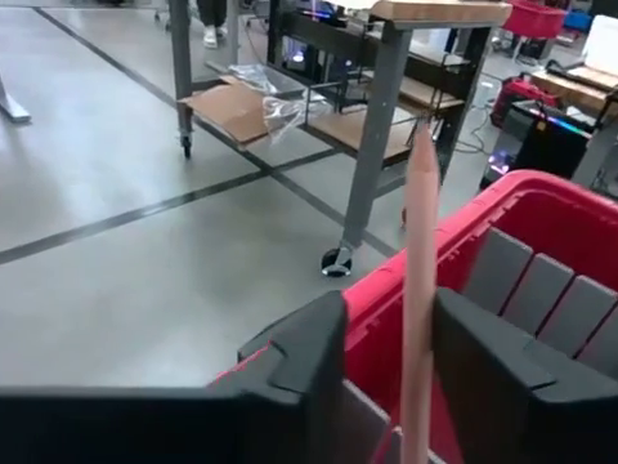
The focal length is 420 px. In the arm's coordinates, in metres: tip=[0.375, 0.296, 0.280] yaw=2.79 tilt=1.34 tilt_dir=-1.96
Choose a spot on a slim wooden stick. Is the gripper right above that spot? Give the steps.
Slim wooden stick: at (422, 165)
Going straight down, the gripper lands at: (391, 308)
Offset right in the picture ~ -0.001 m
Offset up in the picture ~ 0.005 m
Picture right, in the arm's axes = (cos(yaw), sin(yaw)) = (cos(2.79), sin(2.79)) = (-0.939, 0.344)
Picture up, in the arm's axes = (-sin(yaw), cos(yaw)) = (-0.344, -0.939)
Move = offset right * picture right + offset up * picture up = -0.001 * (-0.939, 0.344) + 0.005 * (-0.344, -0.939) = (-0.001, -0.005) m
Goal = tip + move = (0.375, 0.296) + (-0.001, -0.005) = (0.374, 0.291) m
Length of the move = sqrt((-0.001)**2 + (-0.005)**2) = 0.005 m
Lined up (within 0.02 m)? 0.005 < 0.02, so yes
